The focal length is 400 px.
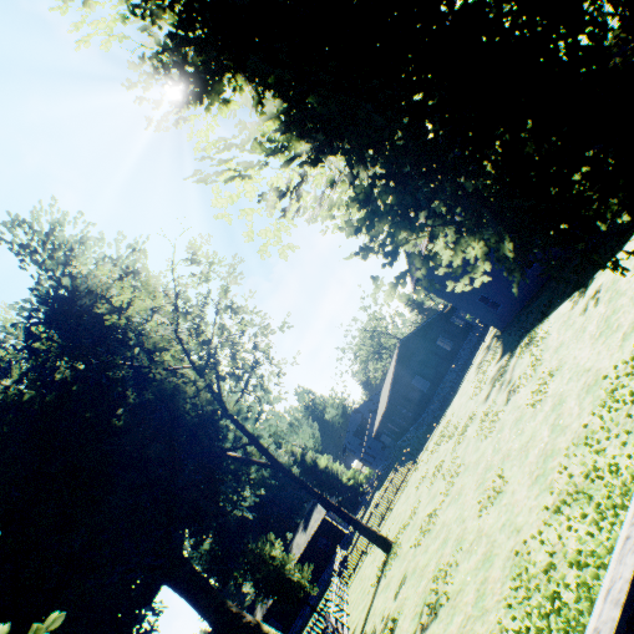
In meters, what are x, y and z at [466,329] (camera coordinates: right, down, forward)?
(15.53, 1.36, 40.45)

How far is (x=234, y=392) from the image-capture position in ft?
81.1

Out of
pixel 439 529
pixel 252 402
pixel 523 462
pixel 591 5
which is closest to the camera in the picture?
pixel 591 5

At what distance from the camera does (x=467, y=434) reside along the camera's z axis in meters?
17.9

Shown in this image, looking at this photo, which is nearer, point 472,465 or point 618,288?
point 618,288

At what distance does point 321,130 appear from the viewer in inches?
135

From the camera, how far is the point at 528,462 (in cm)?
908

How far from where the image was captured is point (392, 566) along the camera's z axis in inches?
668

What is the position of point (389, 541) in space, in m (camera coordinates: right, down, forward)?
(3.72, 11.53, 19.83)

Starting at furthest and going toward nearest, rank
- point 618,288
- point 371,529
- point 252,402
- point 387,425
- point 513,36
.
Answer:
point 387,425
point 252,402
point 371,529
point 618,288
point 513,36

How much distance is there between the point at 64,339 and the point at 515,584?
25.9 metres

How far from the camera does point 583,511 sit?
5886mm

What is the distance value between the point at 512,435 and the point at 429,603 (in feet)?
16.8

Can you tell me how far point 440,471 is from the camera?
19065 millimetres

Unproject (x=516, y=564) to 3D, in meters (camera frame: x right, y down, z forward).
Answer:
(3.64, 4.53, 6.91)

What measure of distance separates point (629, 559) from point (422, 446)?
29177mm

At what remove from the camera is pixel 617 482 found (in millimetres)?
5504

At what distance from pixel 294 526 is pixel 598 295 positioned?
67.3 m

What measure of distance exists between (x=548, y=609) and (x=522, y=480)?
393 centimetres

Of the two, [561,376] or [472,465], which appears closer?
[561,376]

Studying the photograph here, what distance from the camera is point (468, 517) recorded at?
35.9 feet

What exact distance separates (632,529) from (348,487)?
59771 millimetres
